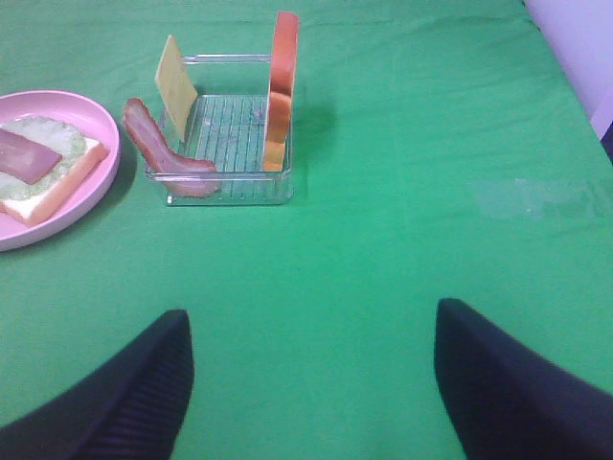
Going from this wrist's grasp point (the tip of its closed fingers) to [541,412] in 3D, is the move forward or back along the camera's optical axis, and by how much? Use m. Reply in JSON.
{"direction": "back", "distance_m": 0.048}

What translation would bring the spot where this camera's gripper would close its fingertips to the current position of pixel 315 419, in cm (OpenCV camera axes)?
(0.6, 11.2, 21.6)

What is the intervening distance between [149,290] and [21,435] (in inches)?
13.70

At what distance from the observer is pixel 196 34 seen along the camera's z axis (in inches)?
25.44

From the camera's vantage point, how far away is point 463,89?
572 mm

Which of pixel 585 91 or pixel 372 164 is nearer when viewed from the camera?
pixel 372 164

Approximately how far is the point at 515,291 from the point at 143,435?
0.37 meters

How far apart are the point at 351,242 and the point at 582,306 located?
193 millimetres

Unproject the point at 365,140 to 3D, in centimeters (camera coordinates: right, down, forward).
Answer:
(6.4, -7.9, 51.8)

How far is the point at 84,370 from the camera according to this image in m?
0.36

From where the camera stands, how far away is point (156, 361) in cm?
9.4

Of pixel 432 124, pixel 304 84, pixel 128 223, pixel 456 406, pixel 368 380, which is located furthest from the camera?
pixel 304 84

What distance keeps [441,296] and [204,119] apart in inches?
12.62

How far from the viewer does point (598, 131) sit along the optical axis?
1.809ft

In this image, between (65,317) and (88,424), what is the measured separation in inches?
14.13

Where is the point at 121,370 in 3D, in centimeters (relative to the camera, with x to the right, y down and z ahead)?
(-3.3, 2.8, 8.7)

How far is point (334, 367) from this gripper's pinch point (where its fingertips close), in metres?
0.25

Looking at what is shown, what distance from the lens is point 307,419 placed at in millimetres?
336

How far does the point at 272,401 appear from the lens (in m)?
0.34

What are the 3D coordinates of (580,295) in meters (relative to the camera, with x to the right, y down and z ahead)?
(0.225, 0.068, 0.397)

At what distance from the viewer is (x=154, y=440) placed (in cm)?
9.3

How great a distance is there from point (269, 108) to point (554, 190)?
0.29m

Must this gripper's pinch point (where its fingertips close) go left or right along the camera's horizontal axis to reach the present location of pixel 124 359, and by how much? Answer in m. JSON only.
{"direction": "left", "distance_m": 0.034}

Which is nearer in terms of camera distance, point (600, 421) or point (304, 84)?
point (600, 421)

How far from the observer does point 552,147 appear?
1.671 feet

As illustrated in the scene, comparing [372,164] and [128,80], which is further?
[128,80]

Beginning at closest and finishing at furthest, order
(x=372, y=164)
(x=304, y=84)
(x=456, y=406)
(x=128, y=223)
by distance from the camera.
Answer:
(x=456, y=406) < (x=128, y=223) < (x=372, y=164) < (x=304, y=84)
